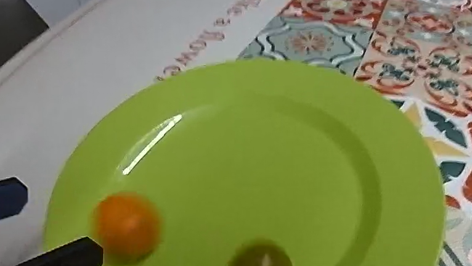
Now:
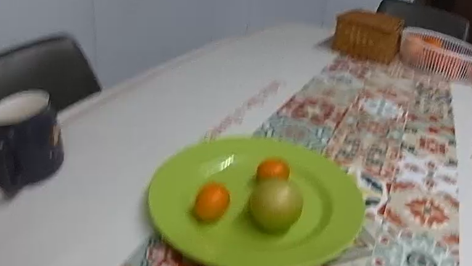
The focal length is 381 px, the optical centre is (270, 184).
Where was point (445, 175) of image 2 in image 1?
out of view
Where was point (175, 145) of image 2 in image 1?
[116, 97]
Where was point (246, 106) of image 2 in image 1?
[233, 11]
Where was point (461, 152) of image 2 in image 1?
out of view
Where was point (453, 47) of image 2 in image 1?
out of view
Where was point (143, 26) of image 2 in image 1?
out of view
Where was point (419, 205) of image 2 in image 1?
out of view
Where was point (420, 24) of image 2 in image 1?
out of view
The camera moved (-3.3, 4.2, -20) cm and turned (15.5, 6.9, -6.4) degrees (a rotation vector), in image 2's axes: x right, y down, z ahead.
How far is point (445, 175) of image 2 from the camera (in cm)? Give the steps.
Match in image 1: out of view, so can't triangulate
Estimated depth ≈ 49.3 cm
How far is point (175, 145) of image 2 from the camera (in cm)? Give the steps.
Match in image 1: (116, 97)
Lens distortion: too large to triangulate
Estimated depth ≈ 48.3 cm
